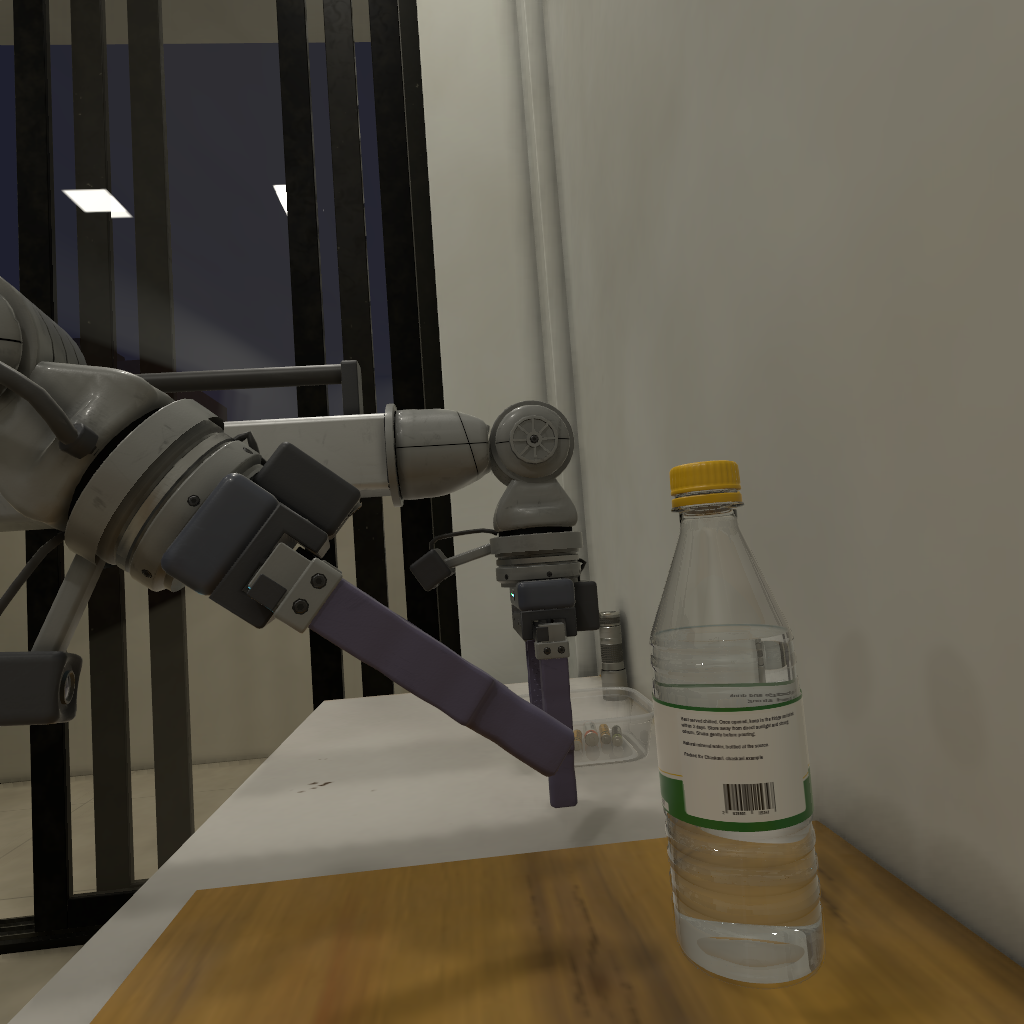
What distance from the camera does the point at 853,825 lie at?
1.264 feet

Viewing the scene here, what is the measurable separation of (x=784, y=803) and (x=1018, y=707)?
0.325 feet

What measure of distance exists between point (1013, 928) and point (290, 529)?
32.9cm

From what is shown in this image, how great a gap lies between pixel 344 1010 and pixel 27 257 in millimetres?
1468

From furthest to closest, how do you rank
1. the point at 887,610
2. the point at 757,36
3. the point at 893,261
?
the point at 757,36
the point at 887,610
the point at 893,261

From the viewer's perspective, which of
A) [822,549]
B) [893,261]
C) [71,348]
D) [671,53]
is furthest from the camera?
[671,53]

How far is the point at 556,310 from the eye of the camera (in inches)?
45.15

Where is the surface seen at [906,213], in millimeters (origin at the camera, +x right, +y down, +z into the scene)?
(182, -138, 308)

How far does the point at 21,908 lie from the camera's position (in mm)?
1325

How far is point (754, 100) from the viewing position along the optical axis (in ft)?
1.453

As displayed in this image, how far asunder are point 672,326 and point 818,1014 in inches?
20.78

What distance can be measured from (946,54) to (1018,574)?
21.6cm

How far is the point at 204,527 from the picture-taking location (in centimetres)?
21.7

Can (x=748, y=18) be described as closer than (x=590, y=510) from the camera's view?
Yes

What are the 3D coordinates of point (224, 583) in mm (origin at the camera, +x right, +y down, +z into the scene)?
(-94, 23, 218)

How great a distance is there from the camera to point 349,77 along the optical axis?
53.90 inches

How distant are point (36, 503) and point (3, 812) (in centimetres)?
231.9

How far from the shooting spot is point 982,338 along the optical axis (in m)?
0.269

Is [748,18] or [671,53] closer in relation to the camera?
[748,18]

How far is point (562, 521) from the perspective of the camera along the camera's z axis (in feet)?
1.576

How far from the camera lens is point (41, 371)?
224mm

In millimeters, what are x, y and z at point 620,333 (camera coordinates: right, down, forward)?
(133, -219, 817)

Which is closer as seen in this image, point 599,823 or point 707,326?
point 599,823
